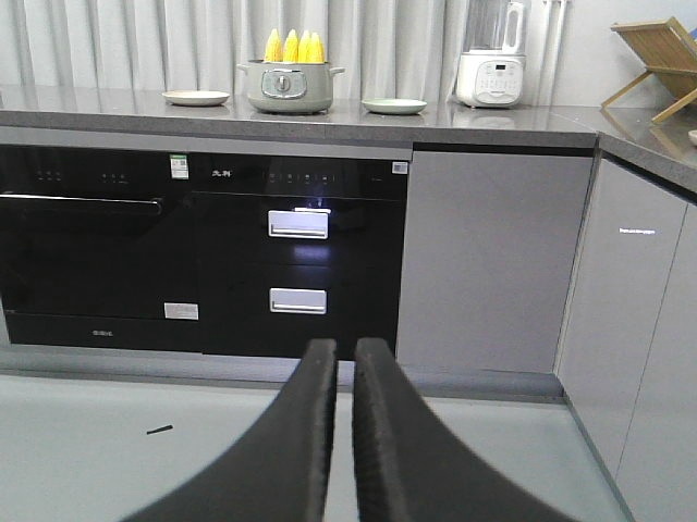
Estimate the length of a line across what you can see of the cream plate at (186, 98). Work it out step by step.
Physical size ≈ 17.6 cm
Endpoints: (164, 98), (227, 98)
Size in pixels = 227 - 164 = 63 px
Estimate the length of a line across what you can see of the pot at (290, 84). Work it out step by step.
Physical size ≈ 12.8 cm
Endpoints: (289, 112), (291, 62)
Size in pixels = sqrt((291 - 289)^2 + (112 - 62)^2) = 50 px
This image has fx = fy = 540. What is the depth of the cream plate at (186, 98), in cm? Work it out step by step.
Distance = focal length * physical size / size in pixels = 540 * 17.6 / 63 = 150.9 cm
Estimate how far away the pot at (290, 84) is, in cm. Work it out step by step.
Distance = focal length * physical size / size in pixels = 540 * 12.8 / 50 = 138.2 cm
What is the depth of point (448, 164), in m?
1.400
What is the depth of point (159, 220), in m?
1.501
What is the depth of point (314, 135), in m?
1.387
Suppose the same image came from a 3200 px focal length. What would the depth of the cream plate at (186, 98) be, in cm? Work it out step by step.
Distance = focal length * physical size / size in pixels = 3200 * 17.6 / 63 = 894.0 cm
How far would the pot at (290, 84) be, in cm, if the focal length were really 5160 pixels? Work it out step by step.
Distance = focal length * physical size / size in pixels = 5160 * 12.8 / 50 = 1321.0 cm
